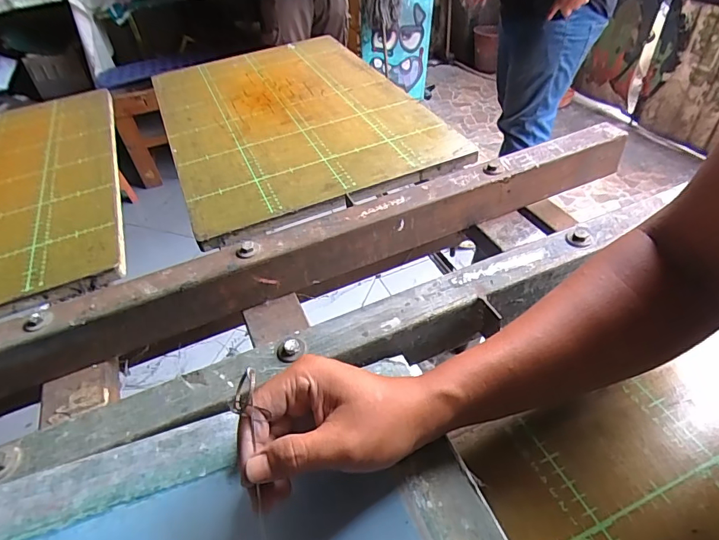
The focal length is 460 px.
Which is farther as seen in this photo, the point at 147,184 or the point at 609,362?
the point at 147,184

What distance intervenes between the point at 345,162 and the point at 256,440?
45.7cm

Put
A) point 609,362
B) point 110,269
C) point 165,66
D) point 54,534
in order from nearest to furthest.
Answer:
point 54,534 < point 609,362 < point 110,269 < point 165,66

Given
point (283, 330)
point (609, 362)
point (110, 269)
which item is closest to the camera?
point (609, 362)

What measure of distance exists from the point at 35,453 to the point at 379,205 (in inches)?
14.36

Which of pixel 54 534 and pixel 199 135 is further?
pixel 199 135

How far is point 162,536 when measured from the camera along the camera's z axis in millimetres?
277

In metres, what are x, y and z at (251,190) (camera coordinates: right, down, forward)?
(-0.144, -0.106, 0.612)

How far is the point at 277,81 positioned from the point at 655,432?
31.28 inches

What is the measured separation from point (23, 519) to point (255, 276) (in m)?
0.253

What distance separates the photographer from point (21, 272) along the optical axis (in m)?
0.527

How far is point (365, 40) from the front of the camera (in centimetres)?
230.2

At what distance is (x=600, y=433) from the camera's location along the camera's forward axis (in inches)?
13.51

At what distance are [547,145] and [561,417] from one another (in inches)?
13.28

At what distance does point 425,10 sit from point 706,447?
2.475 metres

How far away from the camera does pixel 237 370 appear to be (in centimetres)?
36.2

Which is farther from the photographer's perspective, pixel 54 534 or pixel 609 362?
pixel 609 362

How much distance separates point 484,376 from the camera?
30.0cm

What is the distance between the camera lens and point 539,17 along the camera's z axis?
1.404 meters

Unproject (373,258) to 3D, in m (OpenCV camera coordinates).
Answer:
(0.015, -0.013, 0.514)

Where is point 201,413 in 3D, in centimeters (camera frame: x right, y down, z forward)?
(-11.7, 10.6, 33.9)

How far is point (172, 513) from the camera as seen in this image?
286 mm

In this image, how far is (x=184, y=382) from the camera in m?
0.357
